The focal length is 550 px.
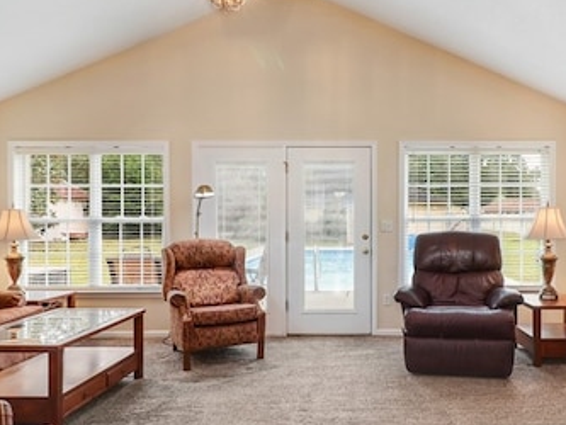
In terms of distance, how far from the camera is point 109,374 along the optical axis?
3771mm

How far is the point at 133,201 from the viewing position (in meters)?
5.75

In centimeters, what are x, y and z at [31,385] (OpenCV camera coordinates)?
(-144, 101, 343)

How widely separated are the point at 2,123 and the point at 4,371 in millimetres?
2949

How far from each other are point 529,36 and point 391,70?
1.50 metres

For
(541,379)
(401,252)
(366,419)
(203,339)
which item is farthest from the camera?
(401,252)

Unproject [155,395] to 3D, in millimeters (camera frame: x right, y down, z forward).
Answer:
(-820, 1210, 3747)

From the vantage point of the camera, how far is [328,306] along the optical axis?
5.46 meters

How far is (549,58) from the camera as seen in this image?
4372 mm

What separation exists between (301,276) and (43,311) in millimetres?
2239

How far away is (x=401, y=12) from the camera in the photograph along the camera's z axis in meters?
4.85

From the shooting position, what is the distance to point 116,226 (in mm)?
5782

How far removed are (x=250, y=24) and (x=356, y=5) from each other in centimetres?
106

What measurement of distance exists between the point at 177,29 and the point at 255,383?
3564 mm

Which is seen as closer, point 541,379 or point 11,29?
point 541,379

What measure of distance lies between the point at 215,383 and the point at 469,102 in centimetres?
352

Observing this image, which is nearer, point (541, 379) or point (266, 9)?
point (541, 379)

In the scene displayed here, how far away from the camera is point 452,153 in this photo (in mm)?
5326

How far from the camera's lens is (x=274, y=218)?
18.1 ft

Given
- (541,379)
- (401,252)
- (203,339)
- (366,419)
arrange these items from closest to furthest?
1. (366,419)
2. (541,379)
3. (203,339)
4. (401,252)

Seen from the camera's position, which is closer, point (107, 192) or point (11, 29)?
point (11, 29)

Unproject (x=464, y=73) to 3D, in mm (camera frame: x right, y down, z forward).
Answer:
(1811, -1375, 5284)

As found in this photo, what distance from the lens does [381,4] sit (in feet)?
16.0
